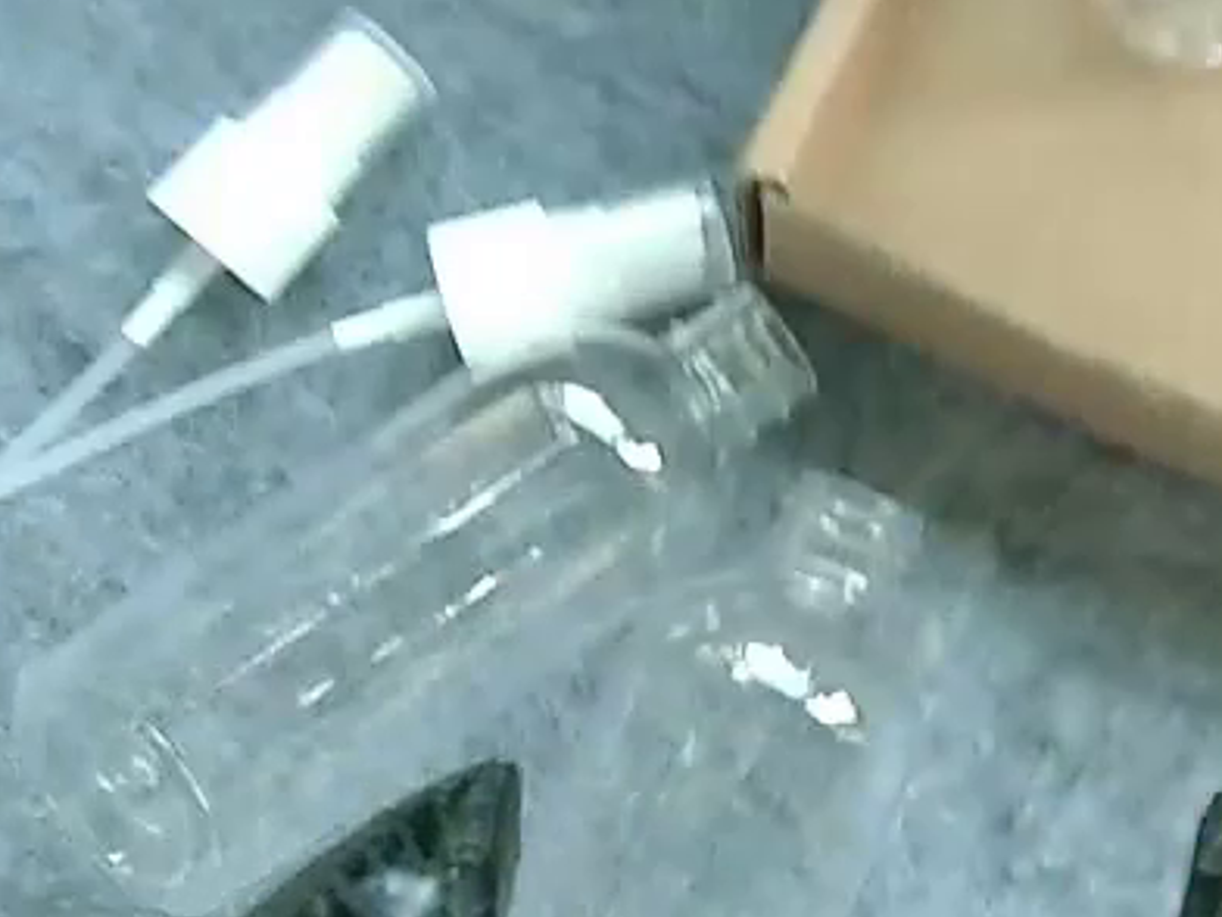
So how long's the bottle near [207, 731]? Measure in centimetres. Round it. Digits only.
13

Tell me how wide the bottle near [207, 731] is. Measure in centimetres. Round it. Digits only.
4

